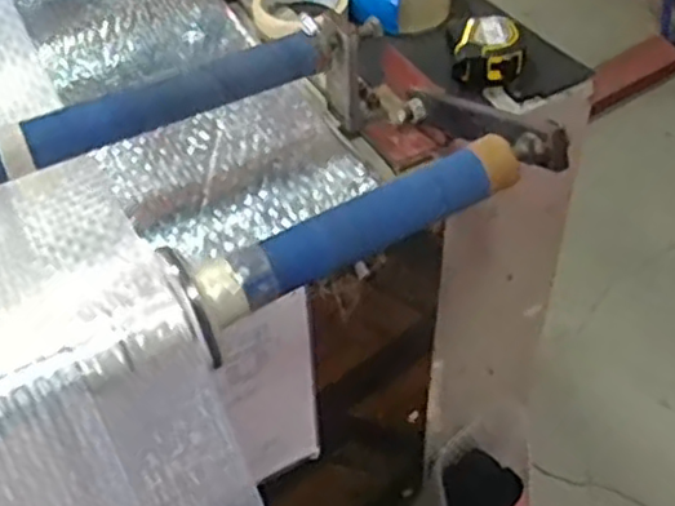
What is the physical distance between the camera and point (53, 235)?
0.599m

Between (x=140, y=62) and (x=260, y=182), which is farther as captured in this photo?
(x=140, y=62)

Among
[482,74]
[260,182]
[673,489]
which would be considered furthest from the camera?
[673,489]

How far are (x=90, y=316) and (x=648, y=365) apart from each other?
1191mm

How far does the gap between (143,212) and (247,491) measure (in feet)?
0.820

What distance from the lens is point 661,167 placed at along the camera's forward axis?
1885mm

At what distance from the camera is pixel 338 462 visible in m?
0.932

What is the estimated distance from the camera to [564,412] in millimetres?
1346

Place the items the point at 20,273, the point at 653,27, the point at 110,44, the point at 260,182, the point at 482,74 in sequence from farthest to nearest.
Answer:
the point at 653,27 > the point at 110,44 > the point at 482,74 > the point at 260,182 > the point at 20,273

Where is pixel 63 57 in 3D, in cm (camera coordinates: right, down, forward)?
(-26.6, -19.0, 79.6)

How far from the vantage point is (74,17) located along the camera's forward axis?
84.4 centimetres

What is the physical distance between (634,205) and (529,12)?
0.884 metres

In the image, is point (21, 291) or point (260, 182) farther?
point (260, 182)

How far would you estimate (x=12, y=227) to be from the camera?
585 millimetres

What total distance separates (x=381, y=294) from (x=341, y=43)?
242mm

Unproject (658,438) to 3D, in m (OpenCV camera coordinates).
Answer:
(0.516, 0.296, 1.350)

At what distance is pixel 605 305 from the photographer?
58.67 inches

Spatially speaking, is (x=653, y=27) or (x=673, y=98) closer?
(x=673, y=98)

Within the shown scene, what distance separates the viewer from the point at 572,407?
53.40 inches

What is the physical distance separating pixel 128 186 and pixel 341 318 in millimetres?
220

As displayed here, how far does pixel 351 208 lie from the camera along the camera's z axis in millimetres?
538

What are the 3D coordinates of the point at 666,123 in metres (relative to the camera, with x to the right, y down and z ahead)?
(0.764, -0.302, 1.912)

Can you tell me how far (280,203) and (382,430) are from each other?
1.219ft
